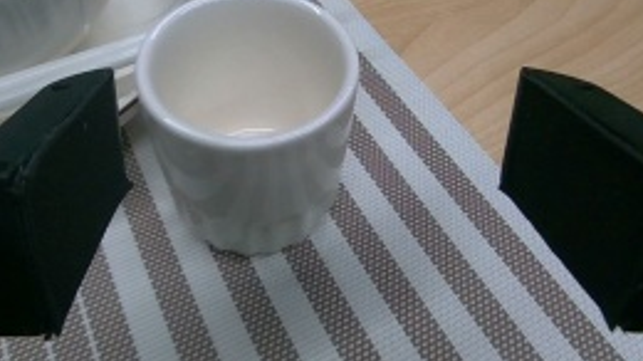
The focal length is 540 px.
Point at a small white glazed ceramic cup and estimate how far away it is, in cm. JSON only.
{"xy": [248, 63], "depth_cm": 18.7}
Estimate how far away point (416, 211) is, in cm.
20.1
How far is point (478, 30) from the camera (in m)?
0.265
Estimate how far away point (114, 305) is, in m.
0.177
